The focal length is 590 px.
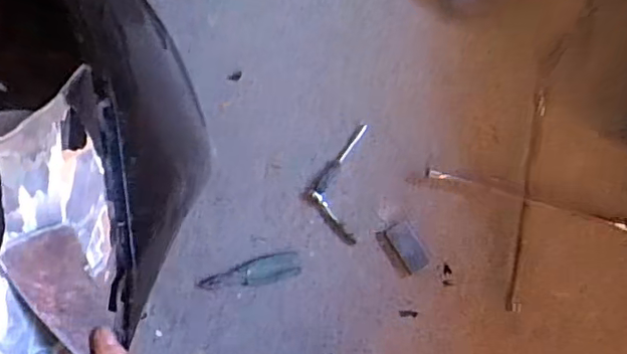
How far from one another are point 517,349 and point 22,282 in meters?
1.153

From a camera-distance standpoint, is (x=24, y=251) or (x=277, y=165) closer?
(x=24, y=251)

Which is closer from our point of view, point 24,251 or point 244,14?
point 24,251

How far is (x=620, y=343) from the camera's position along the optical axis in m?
1.242

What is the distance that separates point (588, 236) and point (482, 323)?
0.368 m

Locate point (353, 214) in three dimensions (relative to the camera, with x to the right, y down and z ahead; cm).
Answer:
(8.7, 8.2, 128.4)

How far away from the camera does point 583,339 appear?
1.267 m

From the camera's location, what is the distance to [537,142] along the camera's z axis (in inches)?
53.60

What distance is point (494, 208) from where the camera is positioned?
1.302 meters

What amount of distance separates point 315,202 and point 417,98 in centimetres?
34.1

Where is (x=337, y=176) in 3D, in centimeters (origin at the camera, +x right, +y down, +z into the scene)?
(5.2, -0.1, 130.1)

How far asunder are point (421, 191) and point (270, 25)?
50.8 centimetres

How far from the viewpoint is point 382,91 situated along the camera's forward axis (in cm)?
135.2

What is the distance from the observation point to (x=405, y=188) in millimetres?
1305

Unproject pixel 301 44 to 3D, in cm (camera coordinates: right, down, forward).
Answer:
(-2.7, -30.4, 135.3)

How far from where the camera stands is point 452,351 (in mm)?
1276

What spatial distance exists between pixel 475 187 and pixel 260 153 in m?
0.485

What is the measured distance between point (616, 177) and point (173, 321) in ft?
3.422

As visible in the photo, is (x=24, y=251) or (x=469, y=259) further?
(x=469, y=259)

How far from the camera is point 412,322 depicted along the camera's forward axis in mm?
1273

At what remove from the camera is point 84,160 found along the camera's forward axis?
0.443 metres
